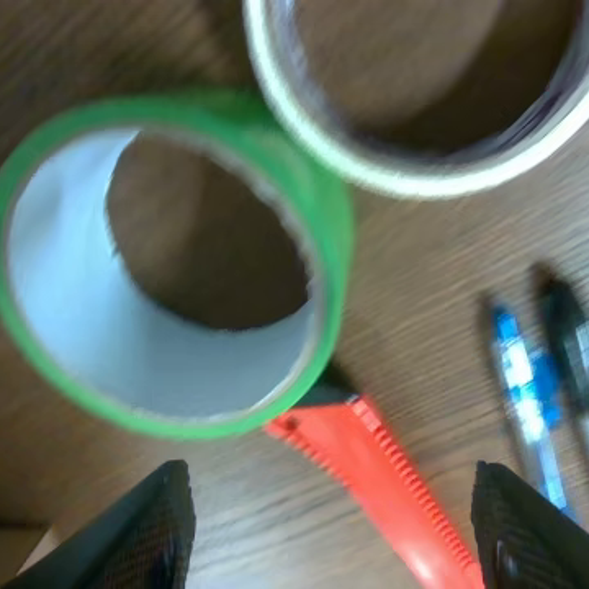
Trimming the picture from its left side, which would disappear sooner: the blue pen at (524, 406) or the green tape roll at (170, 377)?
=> the green tape roll
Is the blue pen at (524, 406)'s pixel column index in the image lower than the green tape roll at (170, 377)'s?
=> no
